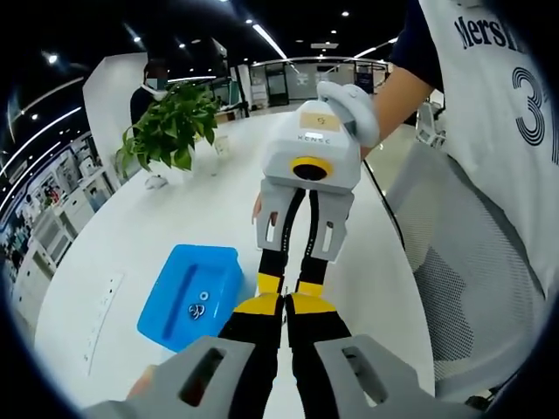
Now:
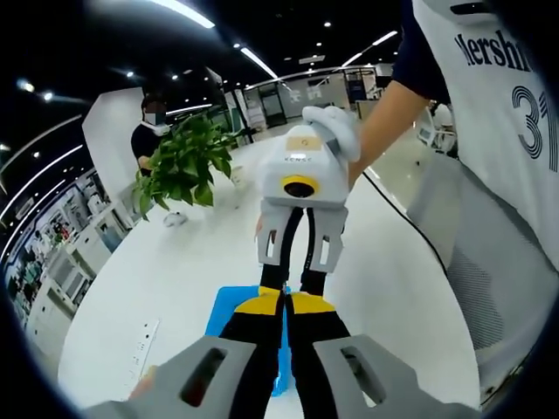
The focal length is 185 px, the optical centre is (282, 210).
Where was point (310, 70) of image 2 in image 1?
[321, 55]
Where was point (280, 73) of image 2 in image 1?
[290, 54]
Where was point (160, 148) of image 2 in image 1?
[149, 111]
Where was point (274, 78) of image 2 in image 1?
[283, 59]
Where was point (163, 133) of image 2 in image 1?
[162, 99]
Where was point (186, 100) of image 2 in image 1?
[191, 70]
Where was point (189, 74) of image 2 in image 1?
[196, 44]
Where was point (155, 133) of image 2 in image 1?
[154, 98]
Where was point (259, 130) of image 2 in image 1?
[260, 107]
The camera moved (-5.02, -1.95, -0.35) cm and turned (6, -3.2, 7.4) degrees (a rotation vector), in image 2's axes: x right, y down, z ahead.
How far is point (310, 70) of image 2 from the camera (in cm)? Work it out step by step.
In image 1: (321, 55)
Lens distortion: too large to triangulate
Depth by eye ≈ 466.8 cm
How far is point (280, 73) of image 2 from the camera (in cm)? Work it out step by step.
In image 1: (290, 54)
Lens distortion: too large to triangulate
Depth by eye ≈ 479.4 cm
